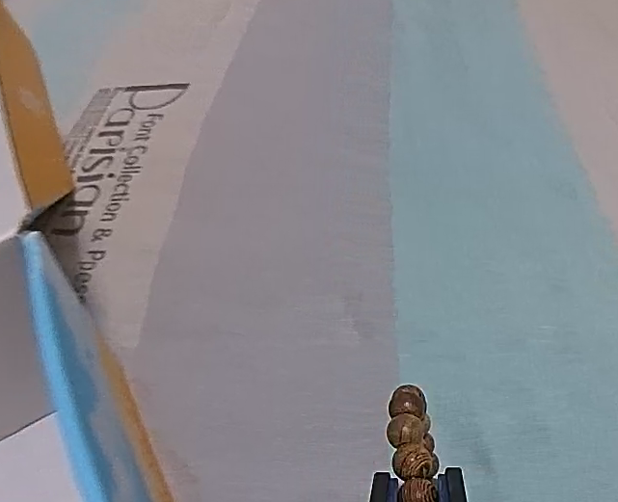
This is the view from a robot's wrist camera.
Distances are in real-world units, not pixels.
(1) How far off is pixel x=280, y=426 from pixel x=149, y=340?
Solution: 9.7 centimeters.
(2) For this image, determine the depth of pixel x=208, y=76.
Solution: 53.1 centimeters.
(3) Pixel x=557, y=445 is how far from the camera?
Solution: 25.9 centimeters.
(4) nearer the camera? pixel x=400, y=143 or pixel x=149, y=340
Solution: Pixel x=149, y=340.
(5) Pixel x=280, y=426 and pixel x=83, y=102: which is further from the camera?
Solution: Pixel x=83, y=102.
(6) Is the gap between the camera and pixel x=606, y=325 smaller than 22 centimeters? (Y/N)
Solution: N.
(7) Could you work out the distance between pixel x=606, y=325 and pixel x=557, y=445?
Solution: 8.4 centimeters.
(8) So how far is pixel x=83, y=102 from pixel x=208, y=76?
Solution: 12.6 centimeters.
